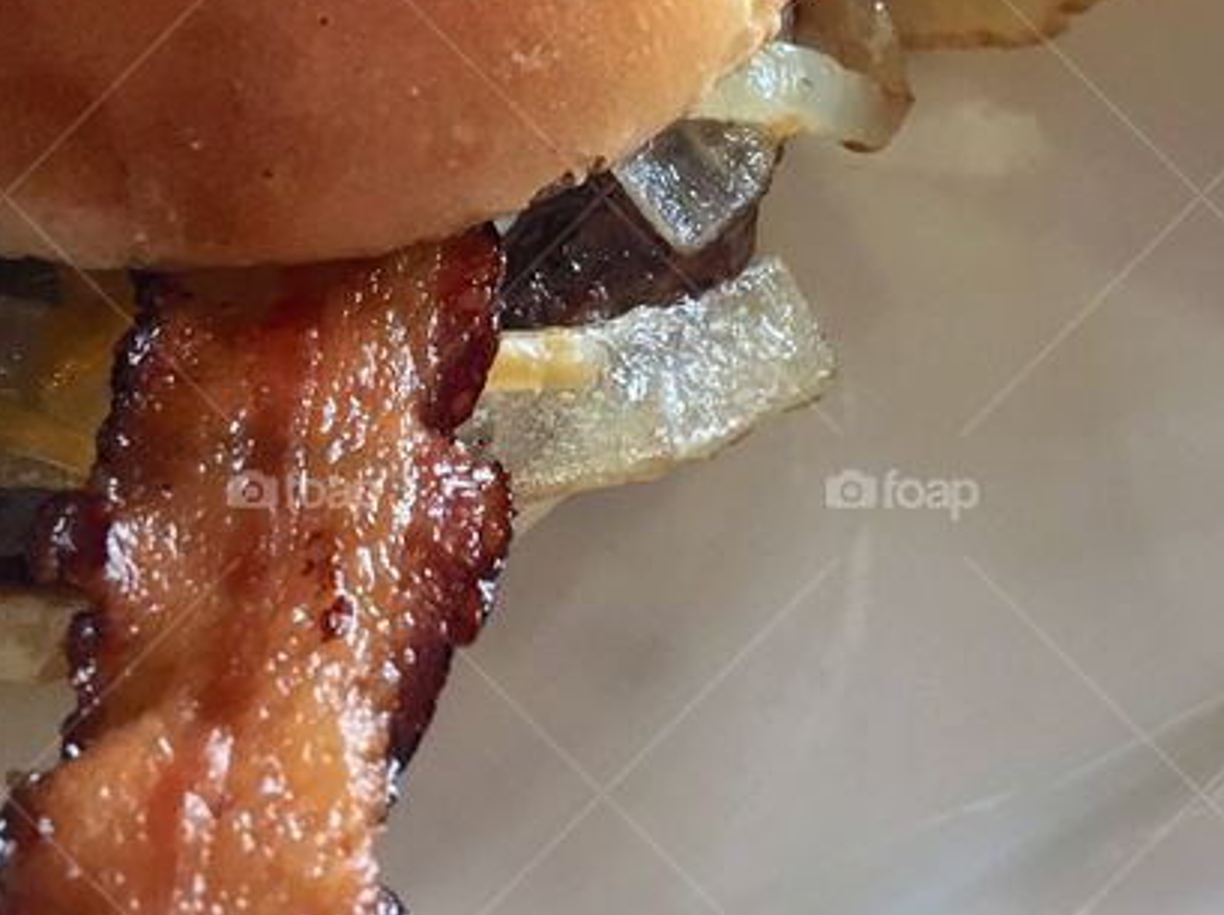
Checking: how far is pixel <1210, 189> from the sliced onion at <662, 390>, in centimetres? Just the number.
6.5

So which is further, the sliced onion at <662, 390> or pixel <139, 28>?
sliced onion at <662, 390>

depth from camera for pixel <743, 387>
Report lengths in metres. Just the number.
0.270

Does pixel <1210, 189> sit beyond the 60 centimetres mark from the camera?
Nope

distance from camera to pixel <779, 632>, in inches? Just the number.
10.9

